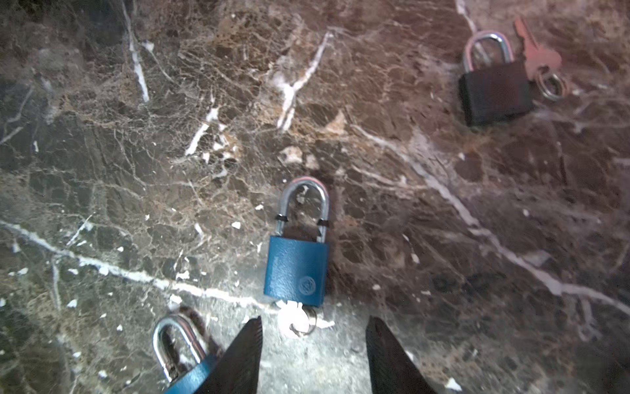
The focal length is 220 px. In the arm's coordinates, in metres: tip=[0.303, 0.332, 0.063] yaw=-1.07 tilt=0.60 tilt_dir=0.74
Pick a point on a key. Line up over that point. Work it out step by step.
Key: pixel (541, 56)
Where the gripper would land: (320, 303)
Gap right in the image: about 0.131 m
Gap up in the image: about 0.133 m
Image right, in the arm's axes = (cos(yaw), sin(yaw)) = (cos(-1.07), sin(-1.07)) = (0.480, -0.877)
Image up, in the arm's axes = (-sin(yaw), cos(yaw)) = (0.877, 0.480)
Move = gap right * image right + gap up * image up = 0.131 * (0.480, -0.877) + 0.133 * (0.877, 0.480) = (0.180, -0.051) m
Target = tip + move = (0.303, 0.332) + (0.180, -0.051) = (0.483, 0.281) m
Distance to move = sqrt(0.180^2 + (-0.051)^2) = 0.187 m
Lined up already (within 0.02 m)? 0.187 >= 0.02, so no
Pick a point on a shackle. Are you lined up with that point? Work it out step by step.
Shackle: pixel (305, 181)
Where the gripper would land: (320, 303)
Gap right in the image: about -0.009 m
Gap up in the image: about 0.069 m
Image right, in the arm's axes = (cos(yaw), sin(yaw)) = (cos(-1.07), sin(-1.07)) = (0.480, -0.877)
Image up, in the arm's axes = (-sin(yaw), cos(yaw)) = (0.877, 0.480)
Move = gap right * image right + gap up * image up = -0.009 * (0.480, -0.877) + 0.069 * (0.877, 0.480) = (0.056, 0.041) m
Target = tip + move = (0.303, 0.332) + (0.056, 0.041) = (0.359, 0.373) m
Distance to move = sqrt(0.056^2 + 0.041^2) = 0.069 m
Lined up (within 0.02 m)? 0.069 >= 0.02, so no
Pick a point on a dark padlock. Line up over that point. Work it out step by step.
Dark padlock: pixel (495, 93)
Where the gripper would land: (320, 303)
Gap right in the image: about 0.100 m
Gap up in the image: about 0.110 m
Image right, in the arm's axes = (cos(yaw), sin(yaw)) = (cos(-1.07), sin(-1.07)) = (0.480, -0.877)
Image up, in the arm's axes = (-sin(yaw), cos(yaw)) = (0.877, 0.480)
Move = gap right * image right + gap up * image up = 0.100 * (0.480, -0.877) + 0.110 * (0.877, 0.480) = (0.144, -0.035) m
Target = tip + move = (0.303, 0.332) + (0.144, -0.035) = (0.447, 0.297) m
Distance to move = sqrt(0.144^2 + (-0.035)^2) = 0.148 m
Lined up already (within 0.02 m)? 0.148 >= 0.02, so no
